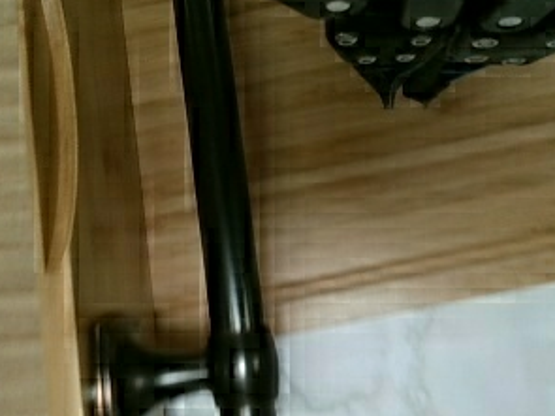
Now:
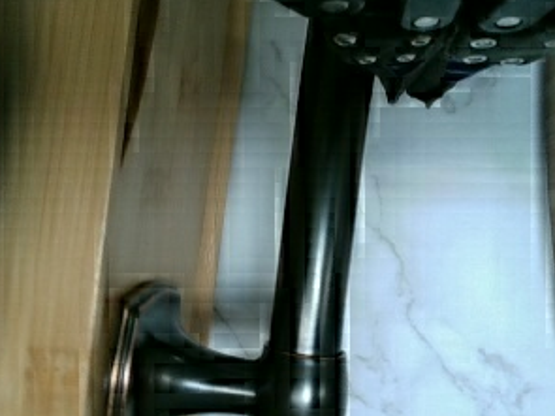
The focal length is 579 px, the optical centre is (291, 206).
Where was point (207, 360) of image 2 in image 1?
moved
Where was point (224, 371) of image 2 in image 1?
moved
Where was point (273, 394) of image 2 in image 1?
moved
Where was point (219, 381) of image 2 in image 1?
moved
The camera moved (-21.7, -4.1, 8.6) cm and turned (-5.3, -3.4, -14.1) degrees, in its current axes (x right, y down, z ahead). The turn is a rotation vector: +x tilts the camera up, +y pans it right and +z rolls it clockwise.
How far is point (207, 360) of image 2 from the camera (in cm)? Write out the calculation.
Match in image 1: it moved, so can't triangulate
Depth by eye ≈ 13.8 cm
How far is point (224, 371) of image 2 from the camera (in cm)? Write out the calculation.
Match in image 1: it moved, so can't triangulate
Depth by eye ≈ 13.7 cm
